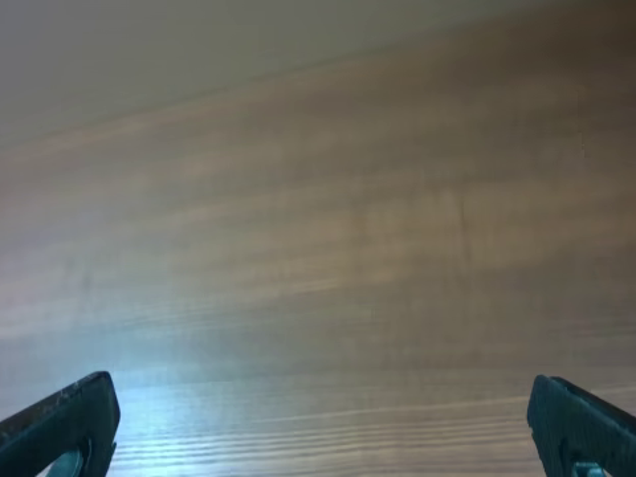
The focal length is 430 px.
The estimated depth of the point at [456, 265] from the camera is 396 mm.
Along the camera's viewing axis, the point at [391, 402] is 343 mm out.
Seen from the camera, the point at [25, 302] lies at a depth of 528 mm.
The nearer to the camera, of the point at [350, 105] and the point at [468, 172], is the point at [468, 172].
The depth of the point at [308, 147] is 548 mm.
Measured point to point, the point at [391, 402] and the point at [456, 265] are 138 mm apart.
